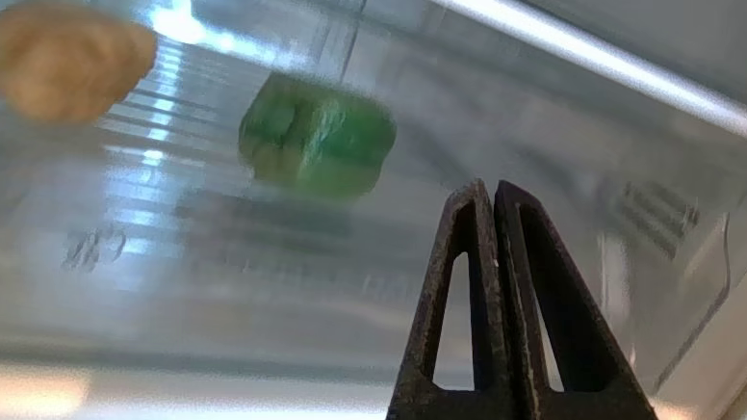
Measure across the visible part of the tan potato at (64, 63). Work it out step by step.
Actual size ≈ 3.4 cm
Edges: (51, 123), (77, 4)
Apparent size = sqrt((77 - 51)^2 + (123 - 4)^2) = 122 px
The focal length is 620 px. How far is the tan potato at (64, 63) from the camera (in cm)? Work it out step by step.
Depth = focal length * actual size / apparent size = 620 * 3.4 / 122 = 17.3 cm
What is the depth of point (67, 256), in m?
0.20
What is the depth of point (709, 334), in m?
0.34
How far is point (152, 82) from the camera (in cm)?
18.3
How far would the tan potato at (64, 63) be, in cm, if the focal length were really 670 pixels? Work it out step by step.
Depth = focal length * actual size / apparent size = 670 * 3.4 / 122 = 18.7 cm
